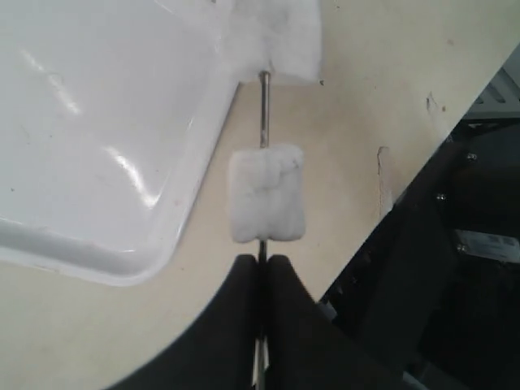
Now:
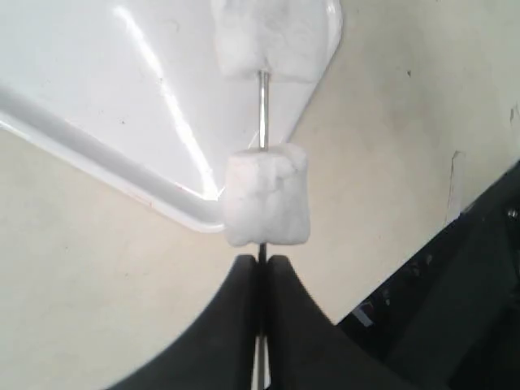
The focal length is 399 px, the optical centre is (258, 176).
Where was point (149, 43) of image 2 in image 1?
[27, 98]
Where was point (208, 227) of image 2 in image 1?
[131, 280]
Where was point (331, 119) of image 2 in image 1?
[248, 140]
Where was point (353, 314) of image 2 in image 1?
hidden
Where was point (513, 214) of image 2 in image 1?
[442, 197]
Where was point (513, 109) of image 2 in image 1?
[428, 98]
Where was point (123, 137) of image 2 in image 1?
[14, 205]
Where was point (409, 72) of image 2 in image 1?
[321, 81]
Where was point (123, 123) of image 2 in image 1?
[11, 189]
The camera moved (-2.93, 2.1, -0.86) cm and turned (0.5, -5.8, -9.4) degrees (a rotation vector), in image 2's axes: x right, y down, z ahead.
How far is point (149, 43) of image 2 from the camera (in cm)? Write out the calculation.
Match in image 1: (27, 98)
Lens distortion: small
Without the rotation = (27, 98) rotated by (-0.5, 5.8, 9.4) degrees = (93, 74)
Disparity in x = 93 - 149 = -56 px
Pixels from centre = 93 - 258 = -165 px
Depth = (focal length · move right - pixels from centre · move ahead) / disparity = (399 · (-2.93) - (-165) · (-0.86)) / (-56) = (-1169.07 - 141.9) / (-56) = -1310.97 / (-56) = 23.4 cm
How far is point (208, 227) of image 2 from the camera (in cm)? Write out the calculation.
Match in image 1: (131, 280)
Lens distortion: small
Without the rotation = (131, 280) rotated by (-0.5, 5.8, 9.4) degrees = (159, 262)
Disparity in x = 159 - 208 = -49 px
Pixels from centre = 159 - 258 = -99 px
Depth = (focal length · move right - pixels from centre · move ahead) / disparity = (399 · (-2.93) - (-99) · (-0.86)) / (-49) = (-1169.07 - 85.14) / (-49) = -1254.21 / (-49) = 25.6 cm
